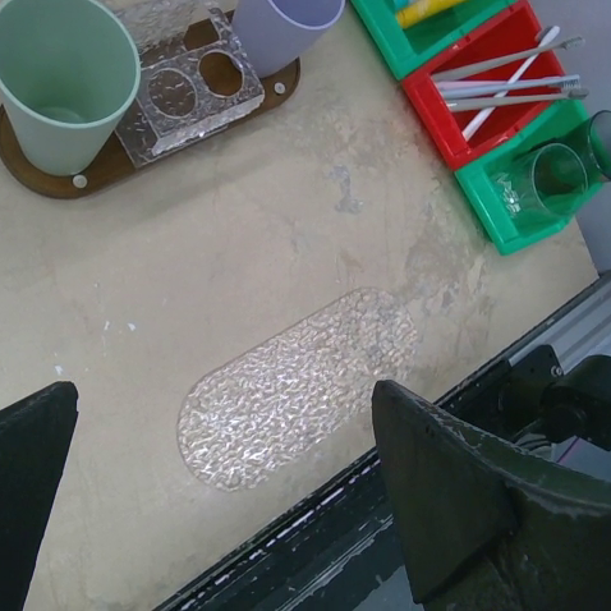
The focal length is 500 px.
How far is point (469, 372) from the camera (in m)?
0.597
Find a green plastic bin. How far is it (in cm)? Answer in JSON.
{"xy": [407, 49], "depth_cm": 54.5}
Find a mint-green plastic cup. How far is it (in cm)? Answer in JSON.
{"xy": [60, 54], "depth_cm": 34.5}
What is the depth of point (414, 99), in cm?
56.6
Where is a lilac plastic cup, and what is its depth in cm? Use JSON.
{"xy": [276, 28], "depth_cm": 40.0}
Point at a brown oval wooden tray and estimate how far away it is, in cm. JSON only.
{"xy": [111, 166], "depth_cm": 42.6}
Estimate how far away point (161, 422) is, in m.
0.450
